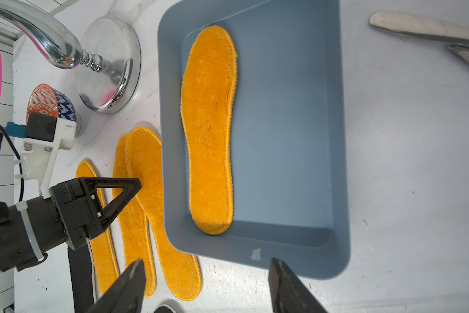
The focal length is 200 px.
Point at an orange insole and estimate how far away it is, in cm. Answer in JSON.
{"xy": [210, 73], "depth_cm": 23.8}
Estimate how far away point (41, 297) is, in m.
0.473
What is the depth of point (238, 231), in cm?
23.7
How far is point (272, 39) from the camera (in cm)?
21.6
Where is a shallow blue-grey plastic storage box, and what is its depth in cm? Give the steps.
Position in the image: (280, 20)
Edges: (161, 135), (344, 127)
Apparent size = sqrt((344 - 161)^2 + (135 - 127)^2) = 183 px
True size: about 19.2 cm
Distance from the camera = focal length * true size / apparent size = 200 * 19.2 / 183 = 21.0 cm
